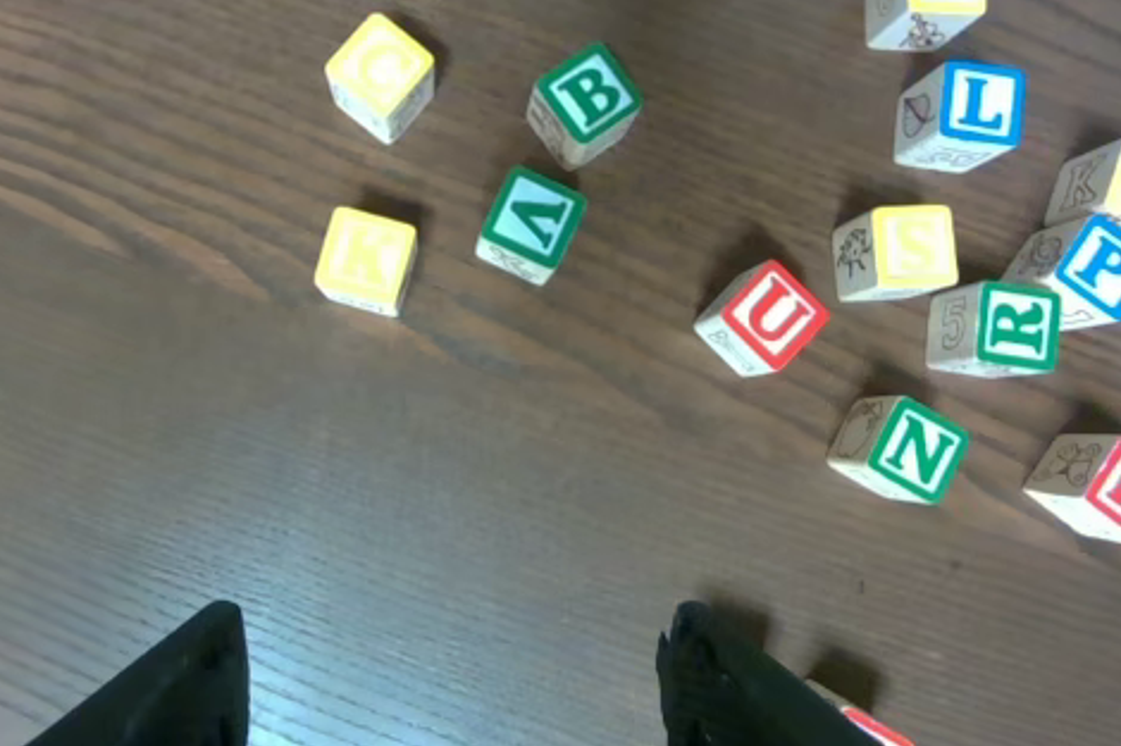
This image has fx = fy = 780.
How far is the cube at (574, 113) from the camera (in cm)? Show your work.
Real span ≈ 3.8 cm
Edge pixels: (540, 136), (628, 78)
Span in the image = √((628 - 540)² + (136 - 78)²) = 105 px
Depth = focal length × real span / span in the image = 780 × 3.8 / 105 = 28.2 cm
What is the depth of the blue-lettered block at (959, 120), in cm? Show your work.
Real span ≈ 4.1 cm
Edge pixels: (955, 173), (965, 63)
Span in the image = √((965 - 955)² + (173 - 63)²) = 110 px
Depth = focal length × real span / span in the image = 780 × 4.1 / 110 = 29.1 cm
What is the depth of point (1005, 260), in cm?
31.0
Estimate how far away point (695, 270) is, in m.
0.308
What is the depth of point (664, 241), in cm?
30.9
